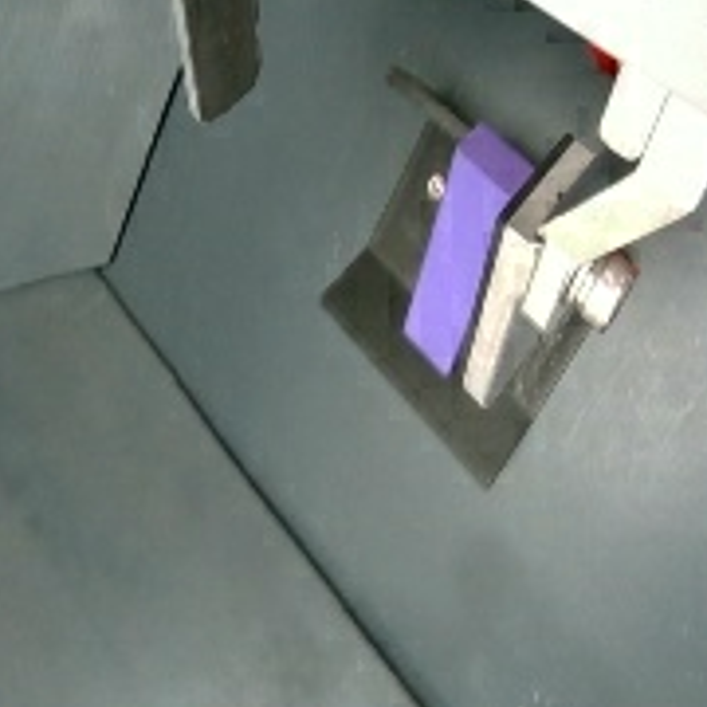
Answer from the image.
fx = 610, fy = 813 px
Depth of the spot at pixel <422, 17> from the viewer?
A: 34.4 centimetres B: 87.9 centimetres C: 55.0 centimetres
A: 34.4 centimetres
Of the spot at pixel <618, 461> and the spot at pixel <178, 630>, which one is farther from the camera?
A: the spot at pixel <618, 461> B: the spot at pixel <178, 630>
B: the spot at pixel <178, 630>
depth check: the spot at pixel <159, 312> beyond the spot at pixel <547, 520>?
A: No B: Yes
B: Yes
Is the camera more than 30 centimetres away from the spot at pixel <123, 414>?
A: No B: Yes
B: Yes
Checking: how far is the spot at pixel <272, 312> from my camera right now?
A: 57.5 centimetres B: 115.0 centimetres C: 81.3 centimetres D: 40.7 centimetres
D: 40.7 centimetres
